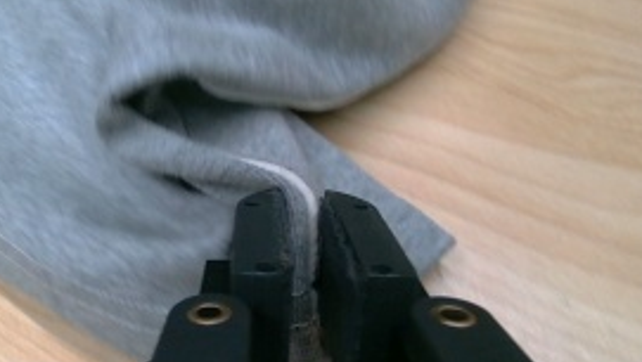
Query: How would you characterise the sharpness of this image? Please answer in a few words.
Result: Soft and somewhat blurry.
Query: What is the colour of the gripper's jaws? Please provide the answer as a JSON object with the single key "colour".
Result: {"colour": "black"}
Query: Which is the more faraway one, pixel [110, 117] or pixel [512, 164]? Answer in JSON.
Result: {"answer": "pixel [512, 164]"}
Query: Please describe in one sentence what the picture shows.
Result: The picture shows a gripper with a fold of grey fabric between its two jaws, above a light surface with a wood-grain appearance.
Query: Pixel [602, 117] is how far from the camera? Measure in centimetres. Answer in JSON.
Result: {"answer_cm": 18.0}
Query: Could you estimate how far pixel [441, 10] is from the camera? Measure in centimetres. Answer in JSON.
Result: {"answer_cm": 18.7}
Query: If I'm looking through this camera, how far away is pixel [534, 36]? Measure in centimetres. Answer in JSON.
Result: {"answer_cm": 20.0}
